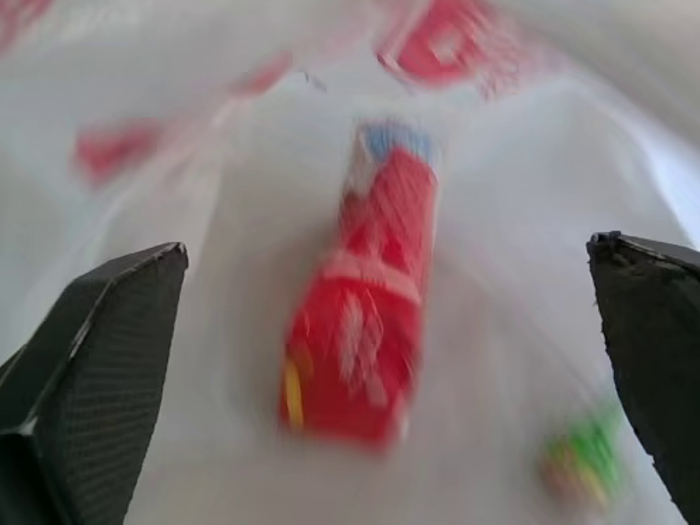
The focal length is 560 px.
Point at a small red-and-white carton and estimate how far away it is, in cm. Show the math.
Pixel: (359, 285)
Opposite edges: (315, 274), (424, 292)
Apparent size = √((424 − 315)² + (292 − 274)²) = 110 px
Real size ≈ 3.7 cm
Depth = focal length × real size / apparent size = 560 × 3.7 / 110 = 18.8 cm
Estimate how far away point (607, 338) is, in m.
0.095
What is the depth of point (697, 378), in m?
0.070
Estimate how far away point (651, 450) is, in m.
0.080
